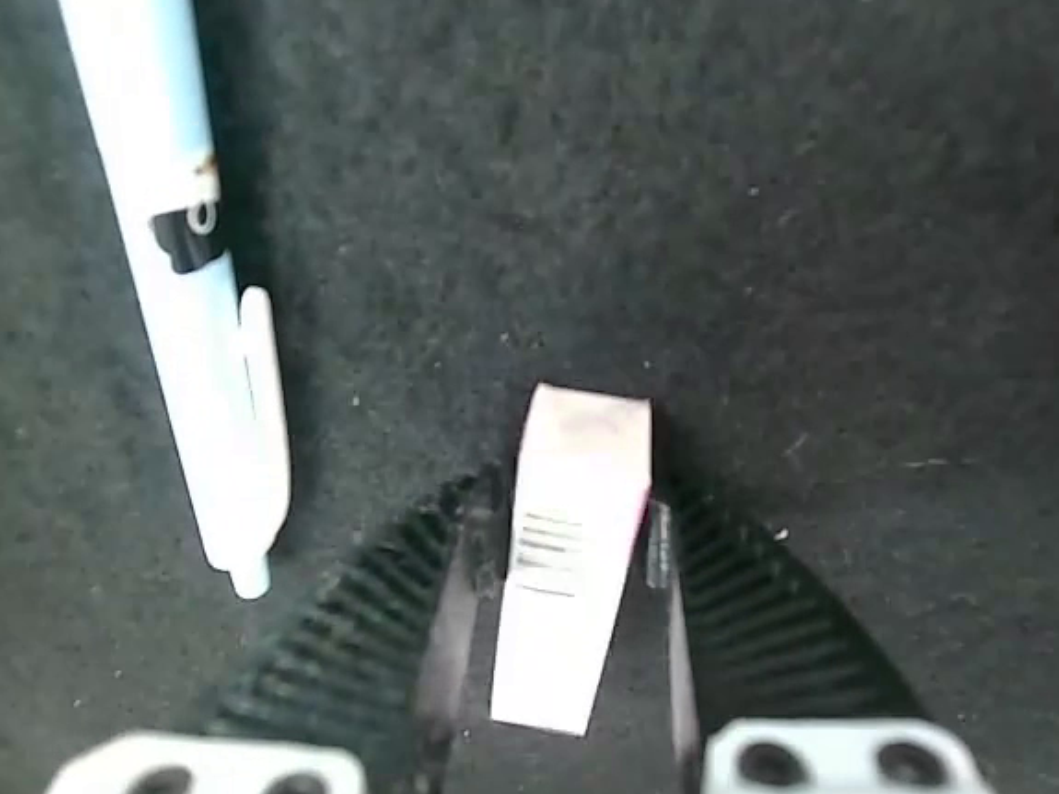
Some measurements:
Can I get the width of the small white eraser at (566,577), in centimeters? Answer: 1.7 cm or so.
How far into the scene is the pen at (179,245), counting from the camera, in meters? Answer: Approximately 0.096 m.
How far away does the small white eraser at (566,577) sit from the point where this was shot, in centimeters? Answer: About 12.1 cm.
